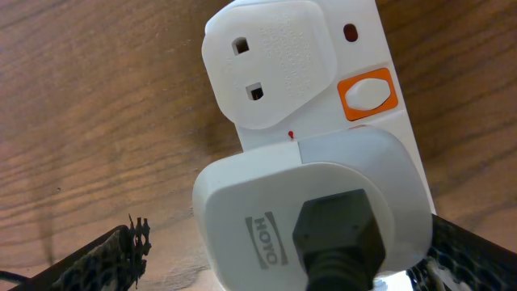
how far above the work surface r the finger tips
4.2 cm

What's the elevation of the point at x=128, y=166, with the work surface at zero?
0.0 cm

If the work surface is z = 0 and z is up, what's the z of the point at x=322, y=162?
5.9 cm

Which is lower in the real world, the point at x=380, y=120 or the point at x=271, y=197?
The point at x=380, y=120

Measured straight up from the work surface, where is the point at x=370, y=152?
5.6 cm

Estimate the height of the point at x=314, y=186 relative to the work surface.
6.1 cm

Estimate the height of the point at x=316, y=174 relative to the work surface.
6.0 cm

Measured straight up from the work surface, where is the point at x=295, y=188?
6.0 cm

